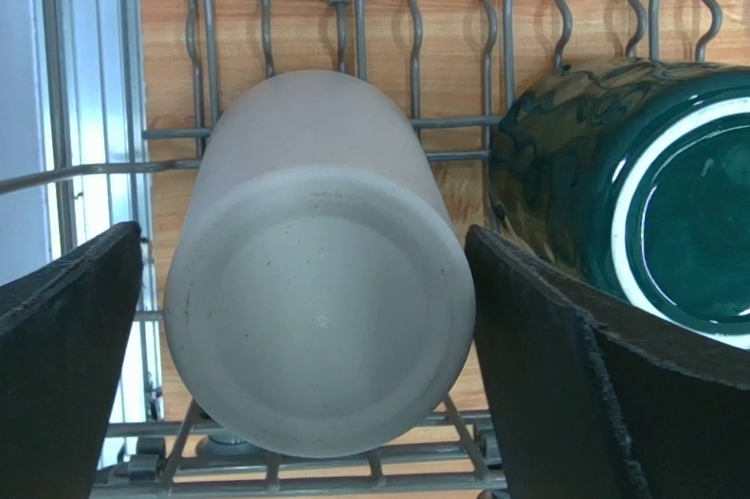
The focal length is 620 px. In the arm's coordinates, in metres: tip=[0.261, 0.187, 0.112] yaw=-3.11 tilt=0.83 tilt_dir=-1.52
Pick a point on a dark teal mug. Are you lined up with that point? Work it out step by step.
Dark teal mug: pixel (716, 204)
Spot straight below the gripper: (302, 245)
Offset right in the picture ≈ 0.108 m
Offset up in the picture ≈ 0.011 m
Picture right, in the arm's axes = (cos(yaw), sin(yaw)) = (cos(-3.11), sin(-3.11)) = (-1.000, -0.032)
Picture up, in the arm's axes = (-sin(yaw), cos(yaw)) = (0.032, -1.000)
Move = offset right × picture right + offset up × picture up = 0.108 × (-1.000, -0.032) + 0.011 × (0.032, -1.000) = (-0.108, -0.014) m
New position = tip + move = (0.261, 0.187) + (-0.108, -0.014) = (0.153, 0.173) m
Distance to move = √((-0.108)² + (-0.014)²) = 0.109 m
Lined up (within 0.02 m)? 0.109 ≥ 0.02, so no
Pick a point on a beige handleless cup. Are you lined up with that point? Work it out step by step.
Beige handleless cup: pixel (317, 291)
Spot straight below the gripper: (302, 245)
Offset right in the picture ≈ 0.004 m
Offset up in the picture ≈ -0.003 m
Picture right, in the arm's axes = (cos(yaw), sin(yaw)) = (cos(-3.11), sin(-3.11)) = (-1.000, -0.032)
Picture up, in the arm's axes = (-sin(yaw), cos(yaw)) = (0.032, -1.000)
Move = offset right × picture right + offset up × picture up = 0.004 × (-1.000, -0.032) + (-0.003) × (0.032, -1.000) = (-0.004, 0.003) m
New position = tip + move = (0.261, 0.187) + (-0.004, 0.003) = (0.257, 0.190) m
Distance to move = √((-0.004)² + 0.003²) = 0.005 m
Lined up (within 0.02 m)? 0.005 < 0.02, so yes
